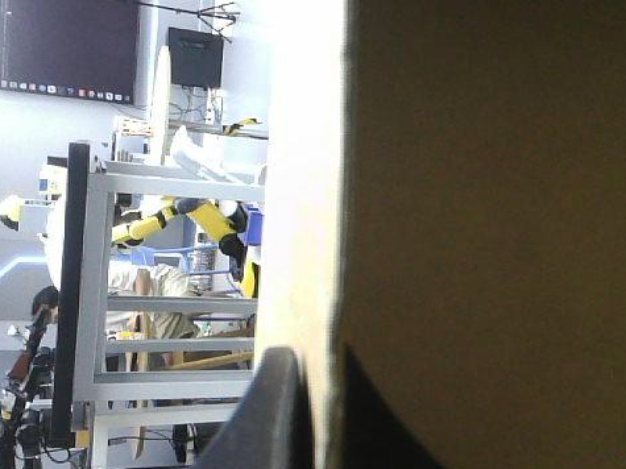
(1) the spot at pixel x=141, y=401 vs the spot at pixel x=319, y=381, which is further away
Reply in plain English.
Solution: Of the spot at pixel x=141, y=401 and the spot at pixel x=319, y=381, the more remote from the camera is the spot at pixel x=141, y=401.
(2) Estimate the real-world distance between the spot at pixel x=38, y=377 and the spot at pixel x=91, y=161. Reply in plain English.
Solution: As the crow flies, the spot at pixel x=38, y=377 to the spot at pixel x=91, y=161 is 0.74 m.
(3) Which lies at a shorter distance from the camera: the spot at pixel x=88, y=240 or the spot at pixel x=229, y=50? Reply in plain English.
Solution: Of the two, the spot at pixel x=88, y=240 and the spot at pixel x=229, y=50, the one nearest the camera is the spot at pixel x=88, y=240.
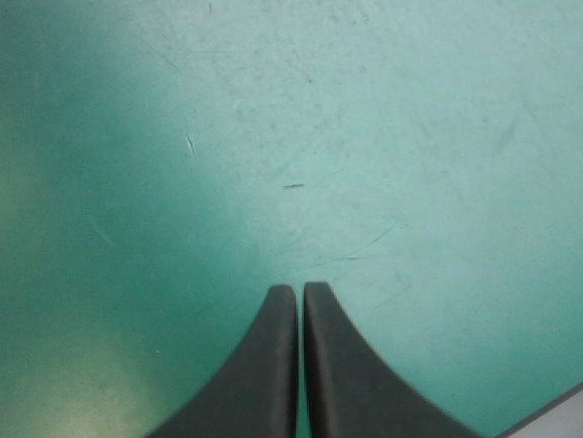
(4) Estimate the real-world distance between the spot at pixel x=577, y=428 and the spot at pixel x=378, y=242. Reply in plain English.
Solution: As the crow flies, the spot at pixel x=577, y=428 to the spot at pixel x=378, y=242 is 0.10 m.
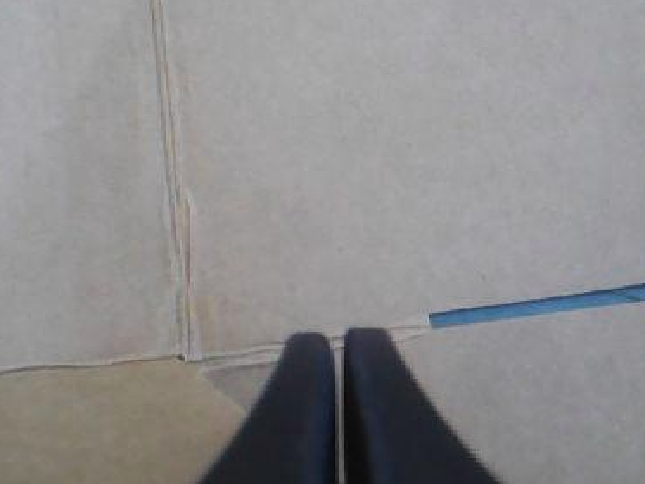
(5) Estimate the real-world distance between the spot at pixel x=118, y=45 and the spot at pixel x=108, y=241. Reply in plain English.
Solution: As the crow flies, the spot at pixel x=118, y=45 to the spot at pixel x=108, y=241 is 0.06 m.
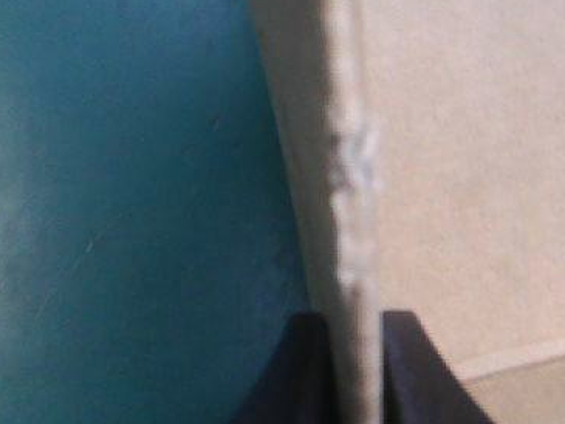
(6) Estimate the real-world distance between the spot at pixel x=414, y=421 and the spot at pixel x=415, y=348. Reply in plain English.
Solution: As the crow flies, the spot at pixel x=414, y=421 to the spot at pixel x=415, y=348 is 0.02 m.
